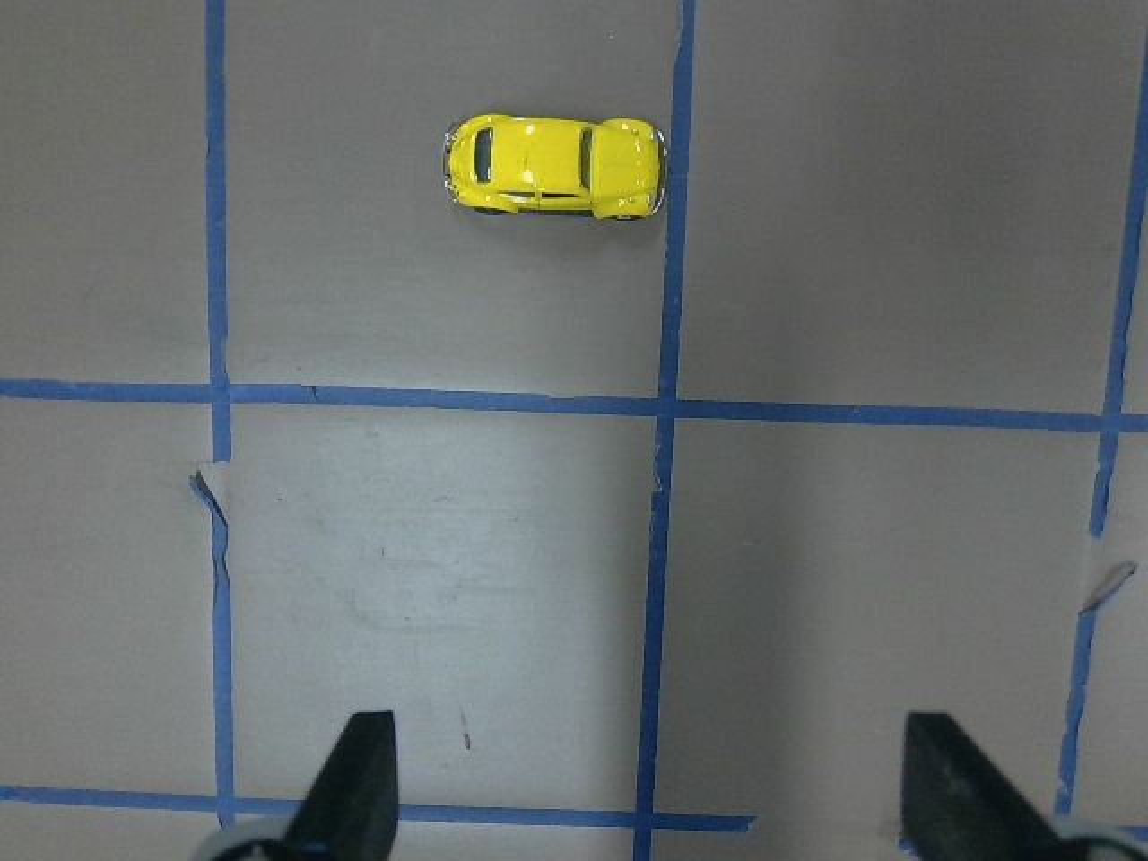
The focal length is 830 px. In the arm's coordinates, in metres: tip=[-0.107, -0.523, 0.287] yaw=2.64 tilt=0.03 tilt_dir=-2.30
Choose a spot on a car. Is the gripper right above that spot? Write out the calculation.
Car: at (508, 162)
Where the gripper would land: (602, 492)
Offset right in the image ≈ -0.044 m
Offset up in the image ≈ 0.170 m
Image right, in the arm's axes = (cos(yaw), sin(yaw)) = (cos(2.64), sin(2.64)) = (-0.877, 0.481)
Image up, in the arm's axes = (-sin(yaw), cos(yaw)) = (-0.481, -0.877)
Move = offset right * image right + offset up * image up = -0.044 * (-0.877, 0.481) + 0.170 * (-0.481, -0.877) = (-0.043, -0.170) m
New position = tip + move = (-0.107, -0.523) + (-0.043, -0.170) = (-0.150, -0.693) m
Length of the move = sqrt((-0.043)^2 + (-0.170)^2) = 0.175 m
Lined up (within 0.02 m)? 0.175 >= 0.02, so no
